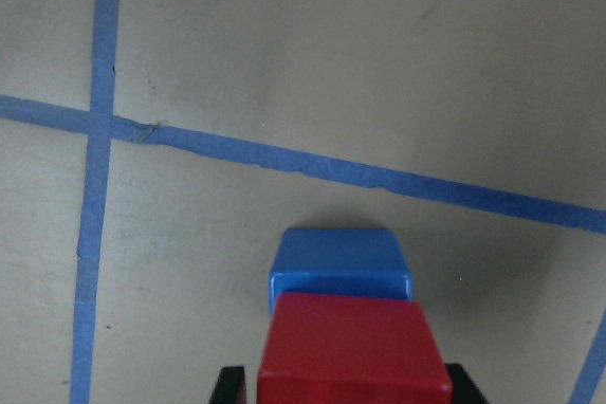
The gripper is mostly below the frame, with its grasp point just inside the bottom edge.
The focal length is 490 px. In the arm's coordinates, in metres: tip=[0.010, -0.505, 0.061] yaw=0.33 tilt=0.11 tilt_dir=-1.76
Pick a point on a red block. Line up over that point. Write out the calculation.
Red block: at (349, 372)
Going straight down, the gripper lands at: (339, 389)
Error right in the picture ≈ 0.003 m
Error up in the picture ≈ 0.020 m
Picture right, in the arm's axes = (cos(yaw), sin(yaw)) = (cos(0.33), sin(0.33)) = (0.946, 0.324)
Picture up, in the arm's axes = (-sin(yaw), cos(yaw)) = (-0.324, 0.946)
Move = error right · picture right + error up · picture up = 0.003 · (0.946, 0.324) + 0.020 · (-0.324, 0.946) = (-0.004, 0.020) m
Goal = tip + move = (0.010, -0.505) + (-0.004, 0.020) = (0.006, -0.485) m
Length of the move = √((-0.004)² + 0.020²) = 0.02040 m
Lined up already (within 0.02 m)? 0.02040 ≥ 0.02, so no
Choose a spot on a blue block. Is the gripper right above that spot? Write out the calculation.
Blue block: at (338, 264)
Going straight down, the gripper lands at: (339, 389)
Error right in the picture ≈ 0.001 m
Error up in the picture ≈ 0.034 m
Picture right, in the arm's axes = (cos(yaw), sin(yaw)) = (cos(0.33), sin(0.33)) = (0.946, 0.324)
Picture up, in the arm's axes = (-sin(yaw), cos(yaw)) = (-0.324, 0.946)
Move = error right · picture right + error up · picture up = 0.001 · (0.946, 0.324) + 0.034 · (-0.324, 0.946) = (-0.010, 0.032) m
Goal = tip + move = (0.010, -0.505) + (-0.010, 0.032) = (0.000, -0.473) m
Length of the move = √((-0.010)² + 0.032²) = 0.034 m
Lined up (within 0.02 m)? 0.034 ≥ 0.02, so no
